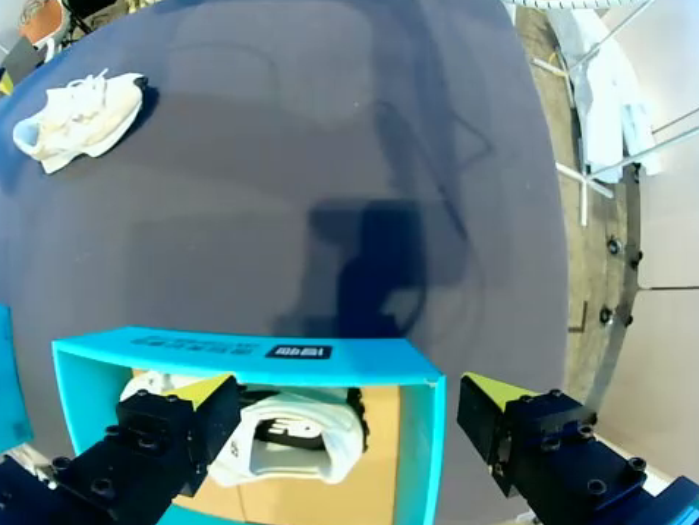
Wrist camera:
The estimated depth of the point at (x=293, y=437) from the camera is 28.3 cm.
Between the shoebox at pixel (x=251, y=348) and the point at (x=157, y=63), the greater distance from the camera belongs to the point at (x=157, y=63).
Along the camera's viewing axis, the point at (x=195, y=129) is 35.7 cm out.
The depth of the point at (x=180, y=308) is 34.0 cm.
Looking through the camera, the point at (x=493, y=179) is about 35.4 cm away.
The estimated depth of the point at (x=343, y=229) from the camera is 34.8 cm.
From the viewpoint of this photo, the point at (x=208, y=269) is 34.4 cm away.
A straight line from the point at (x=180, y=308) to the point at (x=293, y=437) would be 20.4 cm long.
